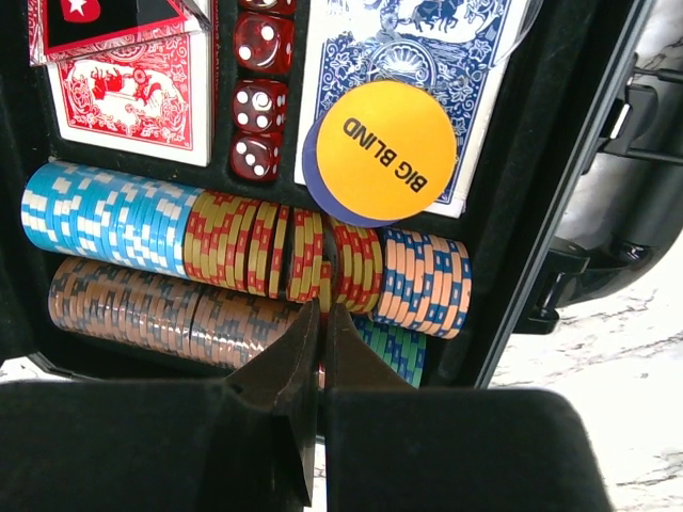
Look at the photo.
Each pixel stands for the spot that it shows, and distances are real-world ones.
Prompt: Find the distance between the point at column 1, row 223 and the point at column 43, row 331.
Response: About 2.3 inches.

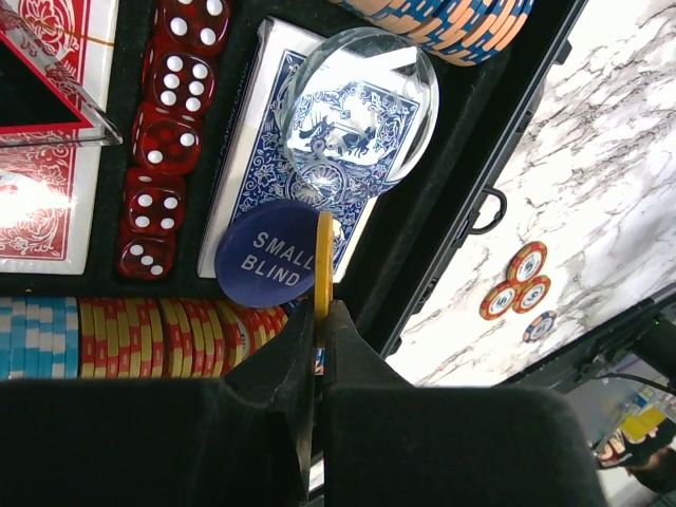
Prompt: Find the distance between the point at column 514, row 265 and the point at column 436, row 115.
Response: About 7.2 inches.

